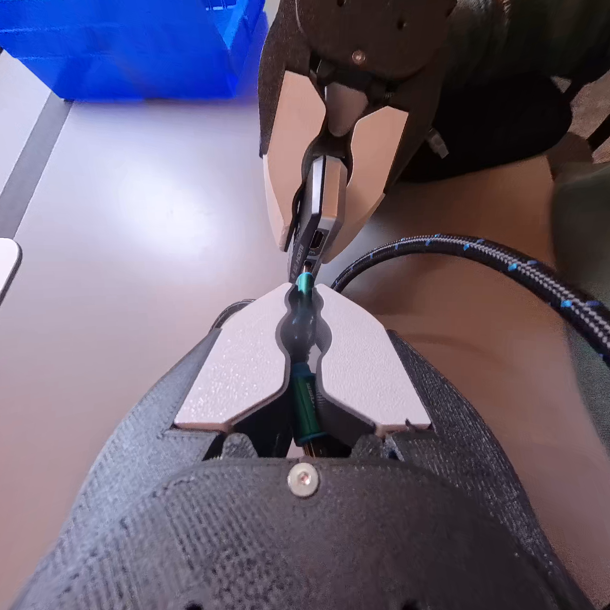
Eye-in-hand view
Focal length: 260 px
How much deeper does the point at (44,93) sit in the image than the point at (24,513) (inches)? 6.9
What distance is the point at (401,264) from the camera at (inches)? 8.9
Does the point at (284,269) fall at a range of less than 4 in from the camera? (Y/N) N
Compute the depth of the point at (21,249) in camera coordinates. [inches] 11.2
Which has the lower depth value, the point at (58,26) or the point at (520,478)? point at (520,478)
